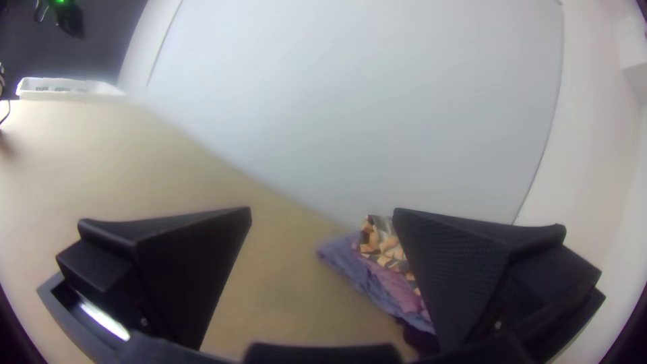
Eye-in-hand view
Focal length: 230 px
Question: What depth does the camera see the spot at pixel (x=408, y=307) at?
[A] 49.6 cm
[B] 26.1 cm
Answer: [B] 26.1 cm

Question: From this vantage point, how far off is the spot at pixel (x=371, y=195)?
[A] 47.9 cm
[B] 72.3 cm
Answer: [B] 72.3 cm

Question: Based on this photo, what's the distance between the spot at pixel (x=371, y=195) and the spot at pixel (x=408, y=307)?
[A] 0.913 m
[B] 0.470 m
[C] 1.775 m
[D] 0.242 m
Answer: [B] 0.470 m

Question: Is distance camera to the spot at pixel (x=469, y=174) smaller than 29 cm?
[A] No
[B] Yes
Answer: [A] No

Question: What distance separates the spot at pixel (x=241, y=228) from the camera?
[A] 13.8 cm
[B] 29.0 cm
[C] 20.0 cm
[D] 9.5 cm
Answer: [D] 9.5 cm

